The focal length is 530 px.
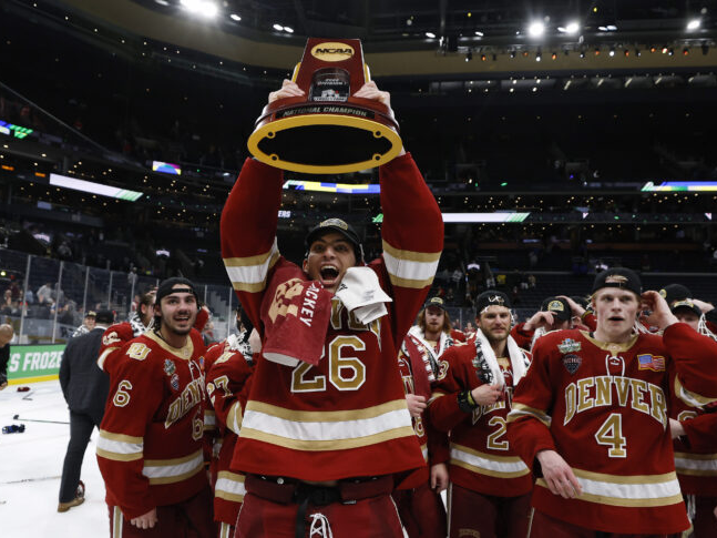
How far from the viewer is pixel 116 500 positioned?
2650 mm

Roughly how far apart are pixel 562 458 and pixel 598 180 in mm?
30587

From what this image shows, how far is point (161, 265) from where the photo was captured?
26.1 m

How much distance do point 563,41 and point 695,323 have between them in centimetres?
1868

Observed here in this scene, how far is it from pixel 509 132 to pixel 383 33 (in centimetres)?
1281

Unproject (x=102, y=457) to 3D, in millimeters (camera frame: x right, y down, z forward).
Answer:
(-1310, 964, 2678)

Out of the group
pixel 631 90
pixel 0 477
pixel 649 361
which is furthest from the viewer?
pixel 631 90

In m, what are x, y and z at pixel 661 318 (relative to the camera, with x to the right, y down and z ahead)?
(1.45, 0.24, 2.59)

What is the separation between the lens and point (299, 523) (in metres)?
1.67

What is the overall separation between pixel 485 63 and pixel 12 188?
75.9 feet

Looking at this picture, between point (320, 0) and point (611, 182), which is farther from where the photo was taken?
point (611, 182)

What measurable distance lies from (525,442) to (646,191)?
96.6 feet

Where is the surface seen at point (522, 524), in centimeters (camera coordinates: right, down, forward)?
(103, 160, 337)

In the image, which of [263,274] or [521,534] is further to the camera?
[521,534]

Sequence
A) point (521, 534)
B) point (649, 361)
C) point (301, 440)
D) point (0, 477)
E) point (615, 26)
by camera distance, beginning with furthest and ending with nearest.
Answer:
point (615, 26) > point (0, 477) > point (521, 534) > point (649, 361) > point (301, 440)

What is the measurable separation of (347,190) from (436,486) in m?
27.5

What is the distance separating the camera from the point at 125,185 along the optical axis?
2732cm

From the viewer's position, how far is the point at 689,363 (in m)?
2.42

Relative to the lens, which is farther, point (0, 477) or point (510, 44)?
point (510, 44)

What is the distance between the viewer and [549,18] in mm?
19014

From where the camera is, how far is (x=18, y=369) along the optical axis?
12.1 metres

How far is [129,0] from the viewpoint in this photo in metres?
20.9

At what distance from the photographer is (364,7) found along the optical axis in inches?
838
